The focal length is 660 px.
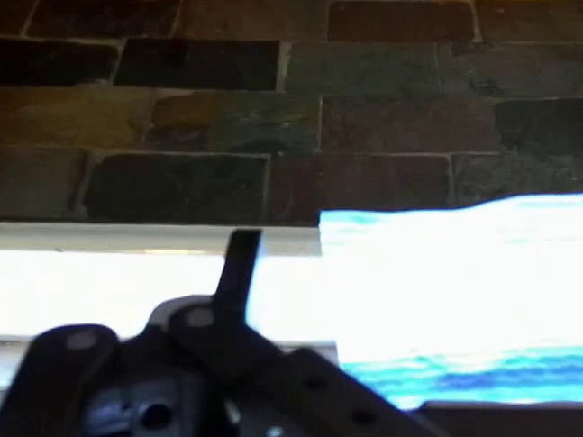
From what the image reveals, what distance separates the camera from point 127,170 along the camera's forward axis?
0.358 meters

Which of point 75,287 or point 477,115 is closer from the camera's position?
point 75,287

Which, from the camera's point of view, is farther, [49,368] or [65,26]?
[65,26]

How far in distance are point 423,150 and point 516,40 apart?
0.387ft

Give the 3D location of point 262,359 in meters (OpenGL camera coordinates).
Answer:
(-0.004, -0.021, -0.100)

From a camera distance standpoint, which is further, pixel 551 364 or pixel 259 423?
pixel 551 364

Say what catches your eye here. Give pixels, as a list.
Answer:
- cloth (470, 292)

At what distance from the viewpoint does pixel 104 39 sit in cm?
42.4

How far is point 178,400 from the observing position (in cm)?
11.7

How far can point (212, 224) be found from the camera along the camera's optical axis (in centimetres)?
33.6

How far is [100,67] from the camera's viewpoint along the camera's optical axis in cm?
40.8

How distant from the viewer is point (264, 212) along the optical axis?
0.339 m

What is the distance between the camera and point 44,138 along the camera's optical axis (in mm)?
372

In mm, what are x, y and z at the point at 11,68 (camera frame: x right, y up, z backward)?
(-172, 93, -409)

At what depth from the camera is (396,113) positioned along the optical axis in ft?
1.244

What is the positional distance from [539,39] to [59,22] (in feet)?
1.027

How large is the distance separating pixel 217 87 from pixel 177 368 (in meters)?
0.302

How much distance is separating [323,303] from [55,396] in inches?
9.16
